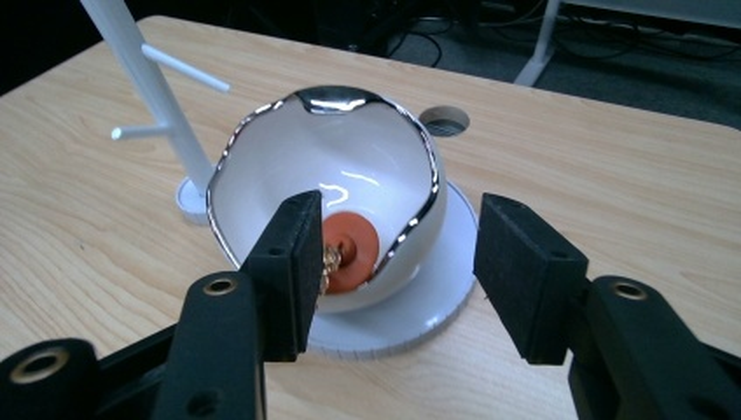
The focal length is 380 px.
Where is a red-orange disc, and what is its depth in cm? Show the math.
Position in the image: (348, 231)
Edge pixels: (348, 211), (354, 288)
Size in the image = sqrt((354 - 348)^2 + (288 - 211)^2) = 77 px
Actual size: about 3.8 cm
Depth = focal length * actual size / size in the image = 380 * 3.8 / 77 = 18.8 cm
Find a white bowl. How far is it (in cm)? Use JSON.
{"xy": [332, 140], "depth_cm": 26.5}
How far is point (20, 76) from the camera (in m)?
0.654
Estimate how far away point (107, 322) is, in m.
0.268
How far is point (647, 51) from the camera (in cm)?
153.4
